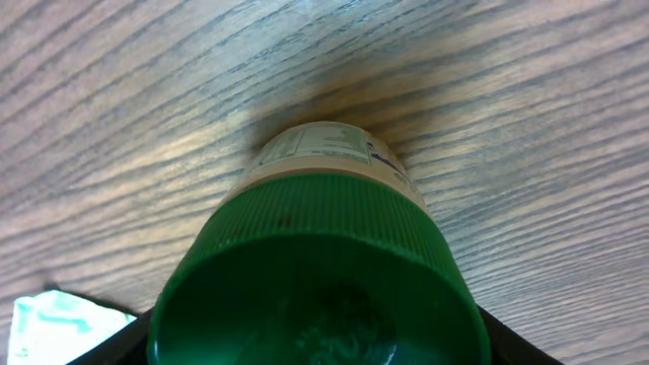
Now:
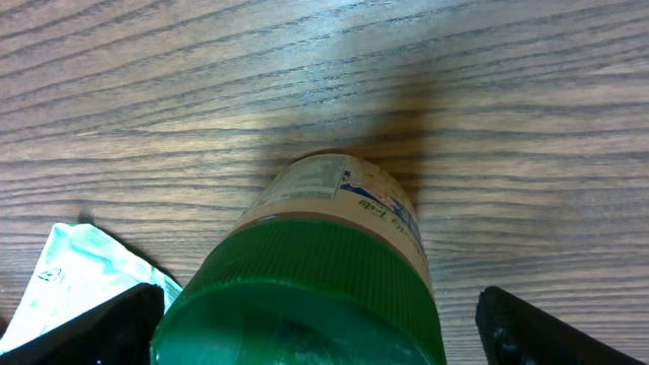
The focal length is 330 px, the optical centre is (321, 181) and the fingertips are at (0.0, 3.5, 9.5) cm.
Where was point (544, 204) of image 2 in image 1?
[465, 152]
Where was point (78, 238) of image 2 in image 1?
[46, 307]
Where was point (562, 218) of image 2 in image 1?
[488, 161]
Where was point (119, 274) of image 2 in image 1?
[94, 330]
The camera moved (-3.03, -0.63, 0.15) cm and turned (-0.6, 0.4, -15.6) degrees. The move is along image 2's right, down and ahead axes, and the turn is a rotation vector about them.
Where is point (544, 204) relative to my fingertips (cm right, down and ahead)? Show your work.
Same point in image 1: (465, 152)
Lens distortion: small
With the camera's turn undone = (465, 152) rotated by (0.6, -0.4, 15.6) degrees = (465, 188)
Shift in x = 465 − 544 = -79 px
Pixels from centre = 465 − 321 = 144 px
Depth = (focal length × move right − pixels from centre × move ahead) ÷ shift = (330 × (-3.03) − 144 × 0.15) ÷ (-79) = (-999.9 − 21.6) ÷ (-79) = -1021.5 ÷ (-79) = 12.9 cm
Right of the camera = (x − centre x) × depth ÷ focal length = (544 − 321) × 12.9 ÷ 330 = 8.7 cm
Down from the camera = (y − centre y) × depth ÷ focal length = (204 − 181) × 12.9 ÷ 330 = 0.9 cm
From the fingertips = (right, down, depth) − fingertips = (8.7, 0.9, 12.9) − (0.0, 3.5, 9.5) = (8.7, -2.6, 3.4) cm
Is that point where the fingertips would close? no
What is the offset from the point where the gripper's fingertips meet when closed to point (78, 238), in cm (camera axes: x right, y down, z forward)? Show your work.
Same point in image 1: (46, 307)
Lens distortion: small
With the camera's turn undone = (46, 307) rotated by (0.6, -0.4, 15.6) degrees = (19, 225)
Shift in x = 19 − 78 = -59 px
Pixels from centre = 19 − 321 = -302 px
Depth = (focal length × move right − pixels from centre × move ahead) ÷ shift = (330 × (-3.03) − (-302) × 0.15) ÷ (-59) = (-999.9 − (-45.3)) ÷ (-59) = -954.6 ÷ (-59) = 16.2 cm
Right of the camera ≈ -12.1 cm
Down from the camera ≈ 2.9 cm
From the fingertips = (right, down, depth) − fingertips = (-12.1, 2.9, 16.2) − (0.0, 3.5, 9.5) = (-12.1, -0.6, 6.7) cm
Is that point where the fingertips would close? no
